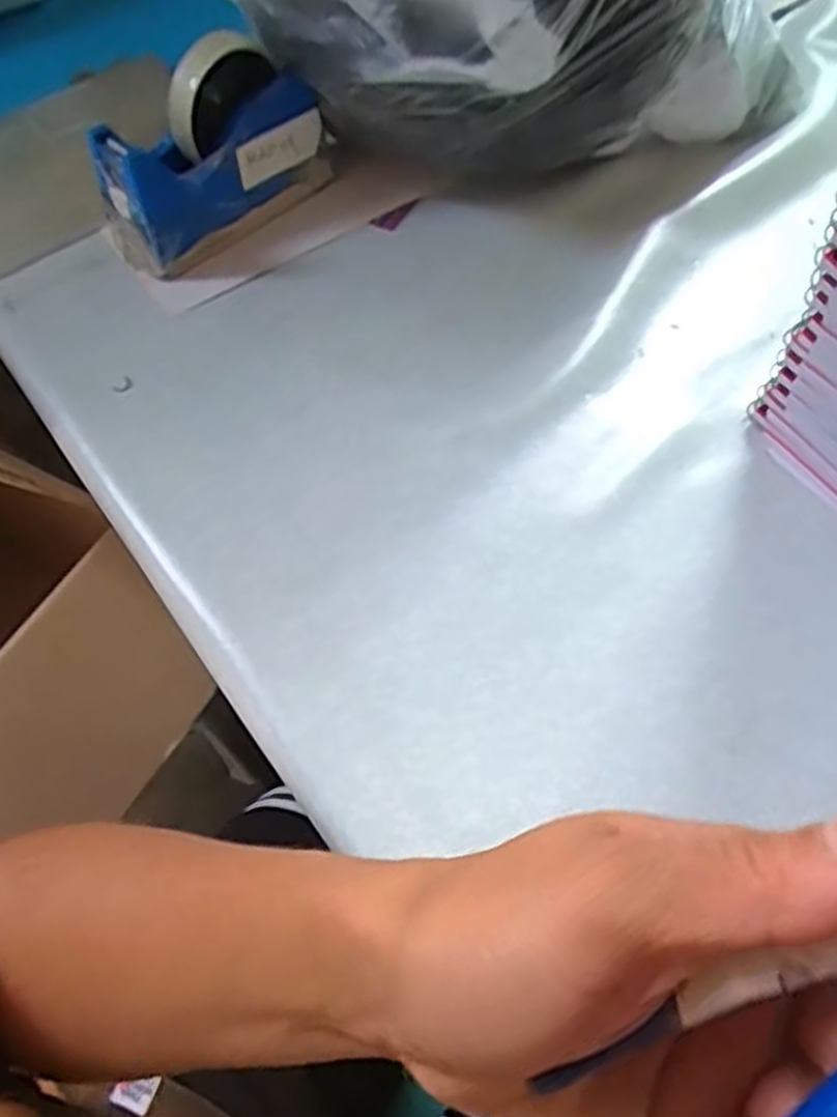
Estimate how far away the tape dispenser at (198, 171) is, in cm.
55.5
